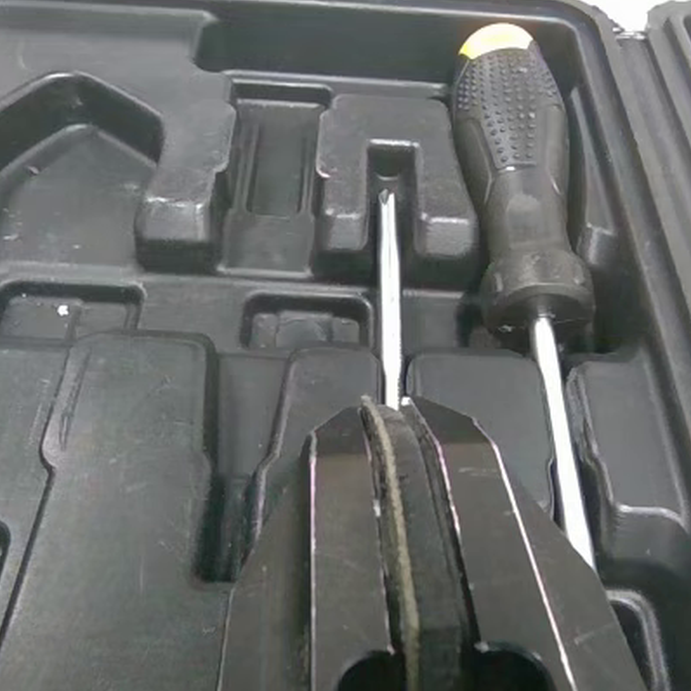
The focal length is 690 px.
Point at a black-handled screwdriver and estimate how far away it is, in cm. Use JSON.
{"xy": [509, 113], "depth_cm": 14.8}
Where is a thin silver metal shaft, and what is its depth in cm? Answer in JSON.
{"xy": [544, 348], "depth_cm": 12.1}
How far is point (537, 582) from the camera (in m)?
0.062
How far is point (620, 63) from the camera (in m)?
0.153
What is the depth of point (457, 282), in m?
0.141
